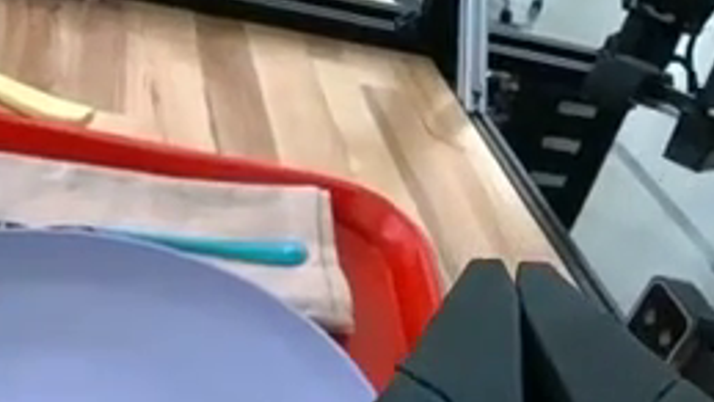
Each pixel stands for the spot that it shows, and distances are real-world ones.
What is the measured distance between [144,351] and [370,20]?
1.665ft

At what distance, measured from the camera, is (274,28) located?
2.628 feet

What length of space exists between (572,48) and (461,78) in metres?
0.186

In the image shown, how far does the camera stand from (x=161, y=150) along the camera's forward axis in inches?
21.16

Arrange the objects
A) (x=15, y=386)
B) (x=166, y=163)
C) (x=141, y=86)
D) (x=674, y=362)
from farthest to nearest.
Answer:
(x=141, y=86) > (x=166, y=163) > (x=674, y=362) > (x=15, y=386)

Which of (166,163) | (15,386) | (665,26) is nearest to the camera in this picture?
(15,386)

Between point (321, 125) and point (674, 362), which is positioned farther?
point (321, 125)

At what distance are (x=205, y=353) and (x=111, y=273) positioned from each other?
2.27 inches

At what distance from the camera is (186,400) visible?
388 mm

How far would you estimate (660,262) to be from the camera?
2466 millimetres

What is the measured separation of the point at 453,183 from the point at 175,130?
198 mm

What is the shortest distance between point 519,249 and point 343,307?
0.165m

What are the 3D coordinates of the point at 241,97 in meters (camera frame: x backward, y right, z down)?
(-0.668, -0.083, -0.077)

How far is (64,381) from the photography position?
38.4 centimetres

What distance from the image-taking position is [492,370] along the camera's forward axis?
0.076 metres

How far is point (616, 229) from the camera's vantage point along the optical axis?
2568 millimetres

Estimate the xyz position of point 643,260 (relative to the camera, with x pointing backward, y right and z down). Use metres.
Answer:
(-2.457, 0.809, 0.166)

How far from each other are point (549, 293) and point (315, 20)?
0.744m

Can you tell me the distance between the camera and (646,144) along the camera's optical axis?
3175mm

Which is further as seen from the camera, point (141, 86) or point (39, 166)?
point (141, 86)

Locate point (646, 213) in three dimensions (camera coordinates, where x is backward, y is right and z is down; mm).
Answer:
(-2715, 905, 38)

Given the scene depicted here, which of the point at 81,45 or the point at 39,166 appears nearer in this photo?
the point at 39,166

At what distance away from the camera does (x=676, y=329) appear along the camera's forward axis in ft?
1.571
